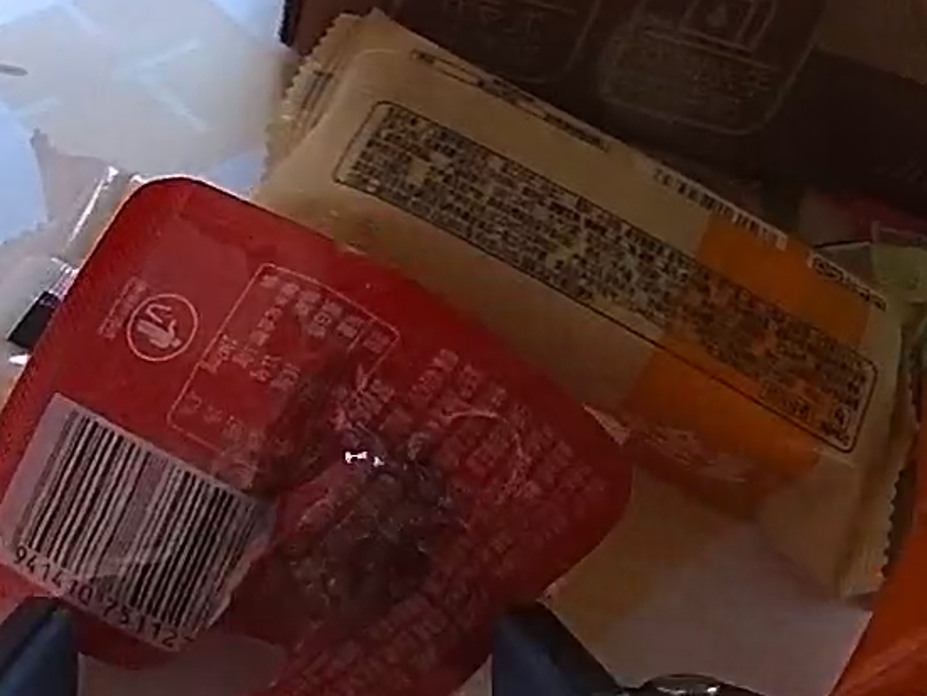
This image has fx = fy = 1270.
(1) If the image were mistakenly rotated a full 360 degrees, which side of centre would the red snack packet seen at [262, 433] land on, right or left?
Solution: left
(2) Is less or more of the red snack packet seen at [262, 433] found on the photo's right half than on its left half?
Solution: less
